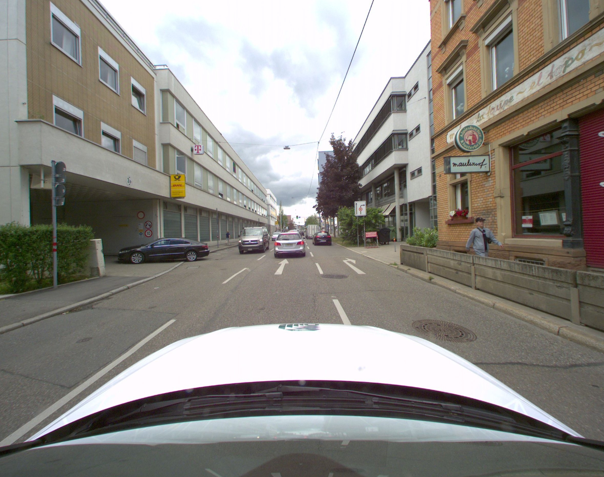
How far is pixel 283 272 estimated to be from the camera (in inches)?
357

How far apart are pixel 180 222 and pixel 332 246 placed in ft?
44.5

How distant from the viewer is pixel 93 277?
8.83m

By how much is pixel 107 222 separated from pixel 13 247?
42.0 feet

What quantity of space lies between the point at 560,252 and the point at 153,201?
2039cm

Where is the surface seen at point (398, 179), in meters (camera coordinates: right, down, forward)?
(9.11, -5.57, 23.62)

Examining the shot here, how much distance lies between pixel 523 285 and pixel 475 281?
1.26 metres

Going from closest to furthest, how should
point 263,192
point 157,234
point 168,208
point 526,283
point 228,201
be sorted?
point 526,283 → point 157,234 → point 168,208 → point 228,201 → point 263,192

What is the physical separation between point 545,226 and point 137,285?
11925mm

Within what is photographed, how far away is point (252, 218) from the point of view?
48812mm

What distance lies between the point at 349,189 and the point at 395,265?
60.9 feet

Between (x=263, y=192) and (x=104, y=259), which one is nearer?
(x=104, y=259)

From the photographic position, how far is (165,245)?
13.7m

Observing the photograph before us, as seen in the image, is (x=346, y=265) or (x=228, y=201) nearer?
(x=346, y=265)

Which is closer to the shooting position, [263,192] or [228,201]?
[228,201]

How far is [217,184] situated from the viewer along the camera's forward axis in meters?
28.4

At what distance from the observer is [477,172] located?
26.0ft

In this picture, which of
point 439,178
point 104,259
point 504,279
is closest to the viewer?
point 504,279

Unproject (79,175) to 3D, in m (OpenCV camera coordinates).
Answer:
(-9.43, -2.65, 10.18)

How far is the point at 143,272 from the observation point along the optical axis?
10.4 metres

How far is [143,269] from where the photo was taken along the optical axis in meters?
11.0

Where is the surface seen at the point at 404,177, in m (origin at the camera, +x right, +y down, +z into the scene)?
(9.54, -5.62, 23.32)

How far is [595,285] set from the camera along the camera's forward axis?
11.7 ft
